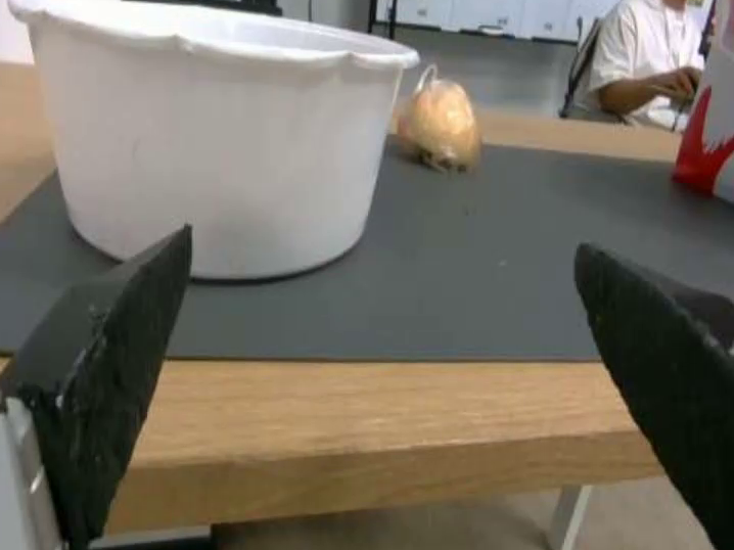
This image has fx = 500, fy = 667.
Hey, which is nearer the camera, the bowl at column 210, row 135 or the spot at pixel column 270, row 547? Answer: The bowl at column 210, row 135.
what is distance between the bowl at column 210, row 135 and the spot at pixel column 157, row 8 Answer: 20.3 cm.
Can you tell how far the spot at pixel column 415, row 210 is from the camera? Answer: 40.8 cm.
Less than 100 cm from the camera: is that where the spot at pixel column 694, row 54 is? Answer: No.
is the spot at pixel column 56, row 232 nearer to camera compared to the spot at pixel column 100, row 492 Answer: No.
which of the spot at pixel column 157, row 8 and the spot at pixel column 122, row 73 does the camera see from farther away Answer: The spot at pixel column 157, row 8.
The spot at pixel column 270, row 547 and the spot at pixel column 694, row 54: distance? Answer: 225.0 cm.
